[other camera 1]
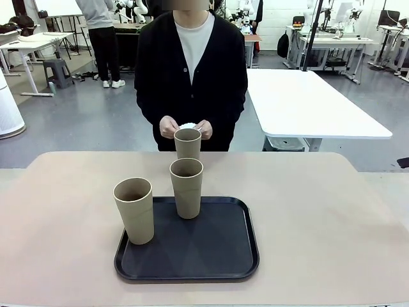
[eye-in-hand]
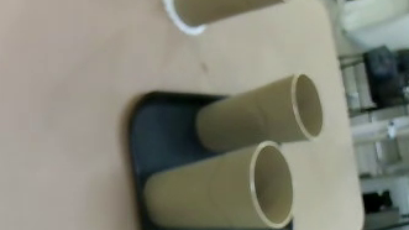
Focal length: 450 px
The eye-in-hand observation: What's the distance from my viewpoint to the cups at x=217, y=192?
0.436 m
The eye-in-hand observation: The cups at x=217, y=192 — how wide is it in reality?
0.073 m
